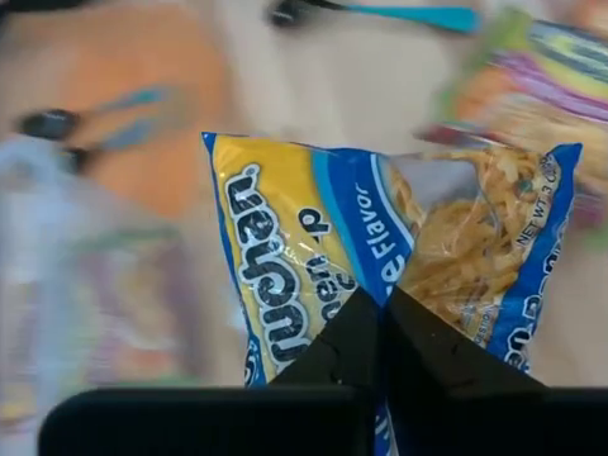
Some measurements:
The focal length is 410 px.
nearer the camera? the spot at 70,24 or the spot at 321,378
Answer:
The spot at 321,378.
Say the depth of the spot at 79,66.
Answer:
50.8 centimetres.
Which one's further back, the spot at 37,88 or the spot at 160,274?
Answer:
The spot at 37,88.
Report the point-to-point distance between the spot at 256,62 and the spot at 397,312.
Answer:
36.4 centimetres.
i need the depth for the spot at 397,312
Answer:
8.5 centimetres.
